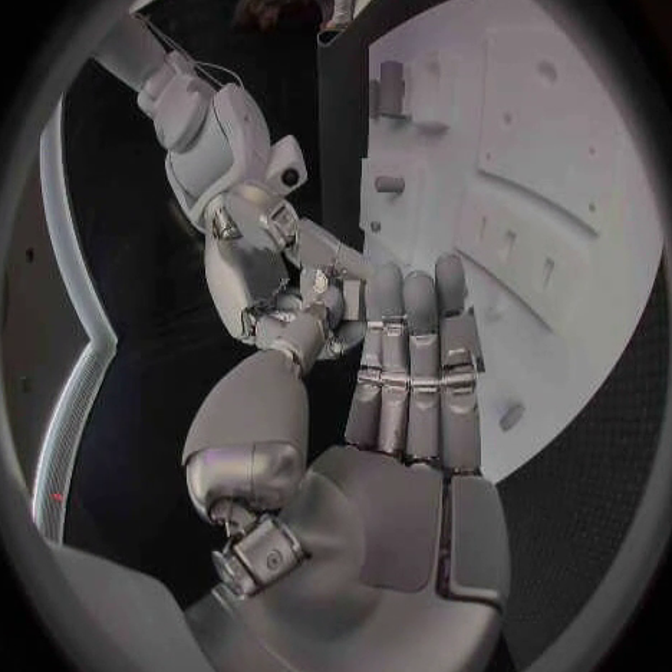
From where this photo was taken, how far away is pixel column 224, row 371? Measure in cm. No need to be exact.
87 cm
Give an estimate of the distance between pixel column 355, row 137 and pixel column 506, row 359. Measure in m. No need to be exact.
0.39 m
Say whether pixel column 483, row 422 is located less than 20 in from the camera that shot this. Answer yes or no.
yes
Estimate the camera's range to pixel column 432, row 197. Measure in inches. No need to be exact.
7 in
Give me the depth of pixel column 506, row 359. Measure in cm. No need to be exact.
14 cm
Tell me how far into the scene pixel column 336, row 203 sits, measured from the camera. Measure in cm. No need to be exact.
48 cm
